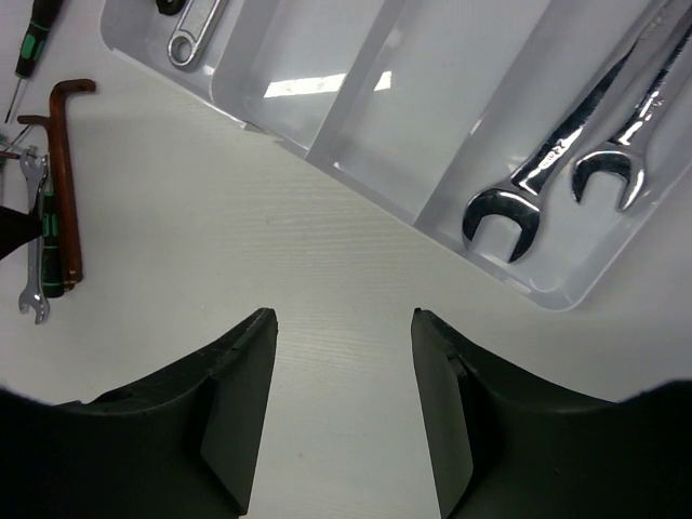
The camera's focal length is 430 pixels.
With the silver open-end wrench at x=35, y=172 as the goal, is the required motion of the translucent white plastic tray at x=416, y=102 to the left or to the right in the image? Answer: left
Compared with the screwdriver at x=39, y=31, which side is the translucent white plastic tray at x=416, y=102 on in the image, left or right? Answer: right
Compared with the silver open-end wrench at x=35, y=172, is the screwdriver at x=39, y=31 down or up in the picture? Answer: up
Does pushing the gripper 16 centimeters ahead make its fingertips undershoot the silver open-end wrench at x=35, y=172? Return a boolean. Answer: True
